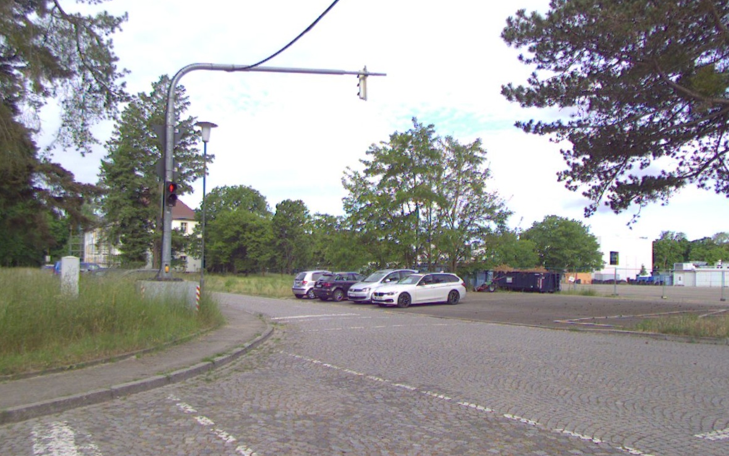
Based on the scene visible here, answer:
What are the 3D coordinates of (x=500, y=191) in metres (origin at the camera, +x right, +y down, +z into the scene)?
(9.12, -2.33, 41.88)

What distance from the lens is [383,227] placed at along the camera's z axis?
117ft

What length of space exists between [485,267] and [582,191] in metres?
20.4

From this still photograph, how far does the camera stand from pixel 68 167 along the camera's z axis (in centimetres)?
2626

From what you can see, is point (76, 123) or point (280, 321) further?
point (280, 321)

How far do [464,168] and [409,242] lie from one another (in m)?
5.65

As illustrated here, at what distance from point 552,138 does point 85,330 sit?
589 inches

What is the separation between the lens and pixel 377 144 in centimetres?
4007

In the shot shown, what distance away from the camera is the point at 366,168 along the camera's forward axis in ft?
127

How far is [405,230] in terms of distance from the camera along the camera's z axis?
34.9 m

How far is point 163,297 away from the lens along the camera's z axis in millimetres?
13437

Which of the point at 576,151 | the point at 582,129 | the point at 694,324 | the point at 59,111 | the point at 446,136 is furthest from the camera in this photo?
the point at 446,136

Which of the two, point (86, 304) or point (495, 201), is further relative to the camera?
point (495, 201)

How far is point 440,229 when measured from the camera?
3537 centimetres

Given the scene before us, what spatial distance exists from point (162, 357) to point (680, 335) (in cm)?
1234

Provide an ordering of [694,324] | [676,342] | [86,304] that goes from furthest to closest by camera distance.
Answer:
[694,324], [676,342], [86,304]

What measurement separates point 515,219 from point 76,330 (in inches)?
1335

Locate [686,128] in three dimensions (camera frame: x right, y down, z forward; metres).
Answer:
(12.45, -3.68, 24.66)

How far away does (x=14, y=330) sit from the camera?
825cm

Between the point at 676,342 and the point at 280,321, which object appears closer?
the point at 676,342

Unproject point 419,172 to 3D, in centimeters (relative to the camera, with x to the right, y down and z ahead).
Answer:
(313, -308, 3560)

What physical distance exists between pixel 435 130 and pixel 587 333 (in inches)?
999

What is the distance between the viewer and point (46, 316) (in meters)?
9.18
